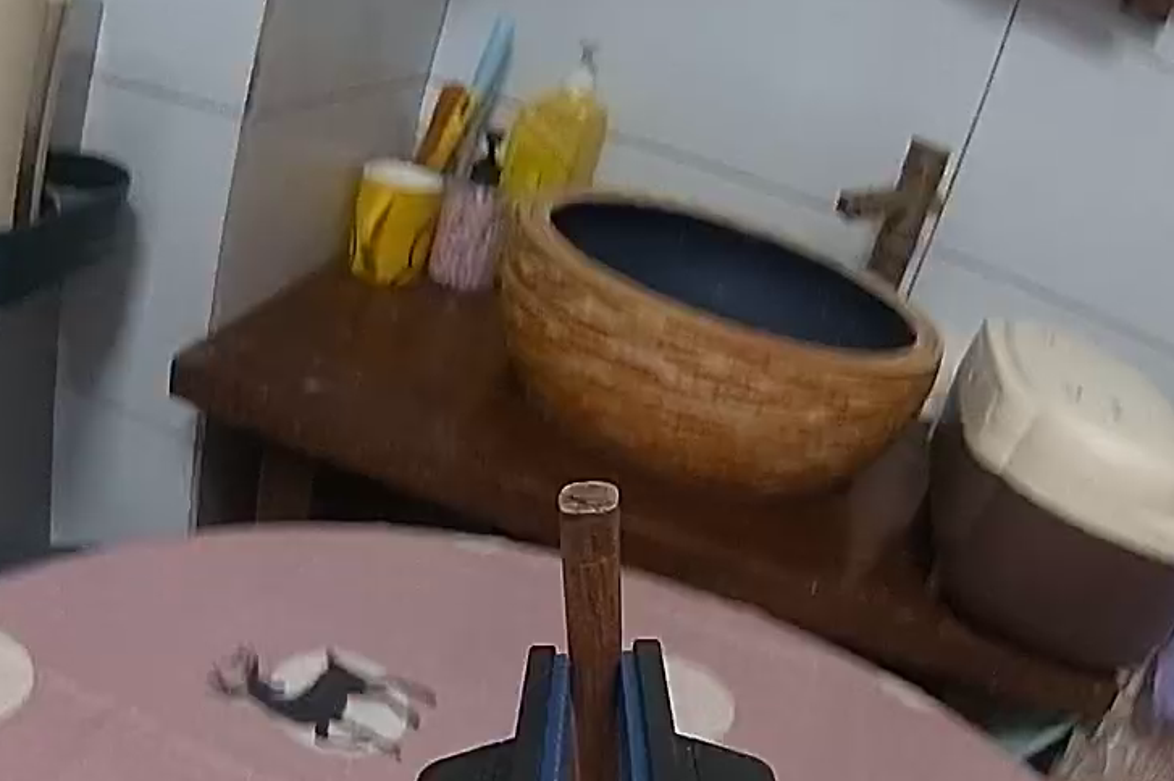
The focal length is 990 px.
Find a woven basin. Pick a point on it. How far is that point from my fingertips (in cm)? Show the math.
Where the fingertips would meet: at (593, 676), depth ≈ 13.1 cm
Woven basin: at (669, 333), depth ≈ 68.5 cm
Forward = object depth - fingertip depth = 68.5 - 13.1 = 55.4 cm
Right of the fingertips ≈ 5.2 cm
Down from the fingertips ≈ -9.4 cm
Distance = sqrt(forward^2 + right^2 + down^2) = sqrt(55.4^2 + 5.2^2 + (-9.4)^2) = 56.4 cm
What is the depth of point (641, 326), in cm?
69.2
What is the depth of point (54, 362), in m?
0.84
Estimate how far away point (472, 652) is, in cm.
53.3
